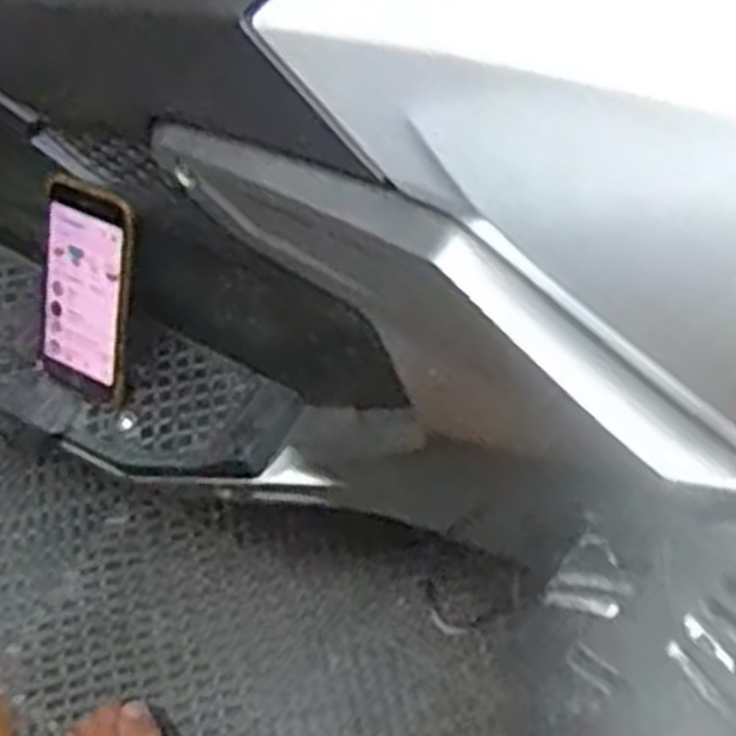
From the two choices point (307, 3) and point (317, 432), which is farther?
point (317, 432)

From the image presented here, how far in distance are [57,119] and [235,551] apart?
421 mm

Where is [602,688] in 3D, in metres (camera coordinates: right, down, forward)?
(0.039, 0.053, 0.184)

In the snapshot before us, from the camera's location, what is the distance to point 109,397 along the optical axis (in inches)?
26.30

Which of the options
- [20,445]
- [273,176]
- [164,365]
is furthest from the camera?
[20,445]

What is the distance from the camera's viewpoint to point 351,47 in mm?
404

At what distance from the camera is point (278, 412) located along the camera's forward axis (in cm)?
64.6

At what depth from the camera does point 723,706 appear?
0.583ft

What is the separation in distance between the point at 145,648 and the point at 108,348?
0.336 m

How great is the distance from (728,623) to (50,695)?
0.778m

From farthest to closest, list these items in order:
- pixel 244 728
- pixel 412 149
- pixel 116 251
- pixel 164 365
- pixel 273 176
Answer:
1. pixel 244 728
2. pixel 164 365
3. pixel 116 251
4. pixel 273 176
5. pixel 412 149

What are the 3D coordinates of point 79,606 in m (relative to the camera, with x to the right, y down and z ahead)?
(-0.237, 0.195, 0.900)

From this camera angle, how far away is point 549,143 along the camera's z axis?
36.6cm

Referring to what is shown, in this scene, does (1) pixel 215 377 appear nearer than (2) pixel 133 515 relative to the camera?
Yes

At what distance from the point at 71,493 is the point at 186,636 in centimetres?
16.1

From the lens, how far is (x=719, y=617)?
0.185m

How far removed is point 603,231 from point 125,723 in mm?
590

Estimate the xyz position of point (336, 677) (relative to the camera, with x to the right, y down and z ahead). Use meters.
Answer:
(-0.025, 0.242, 0.866)

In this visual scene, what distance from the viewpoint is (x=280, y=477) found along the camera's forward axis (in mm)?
632

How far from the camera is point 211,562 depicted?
3.005ft

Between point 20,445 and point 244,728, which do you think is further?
point 20,445

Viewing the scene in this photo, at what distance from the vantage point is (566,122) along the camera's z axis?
1.163 ft

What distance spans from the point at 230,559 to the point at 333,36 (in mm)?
594
